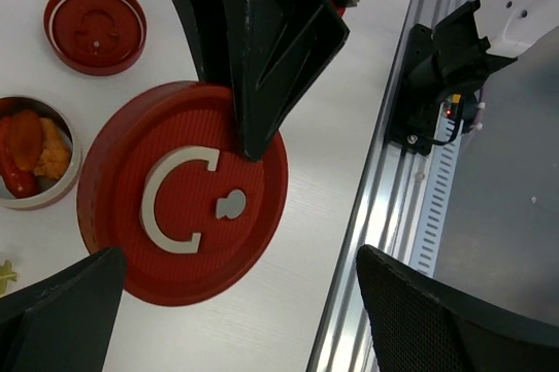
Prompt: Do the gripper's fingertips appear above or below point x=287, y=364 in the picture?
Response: Above.

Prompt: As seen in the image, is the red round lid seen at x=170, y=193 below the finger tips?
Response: No.

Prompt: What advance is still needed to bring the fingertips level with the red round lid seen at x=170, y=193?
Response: About 1.8 in.

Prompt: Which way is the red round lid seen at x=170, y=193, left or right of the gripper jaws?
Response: Left.

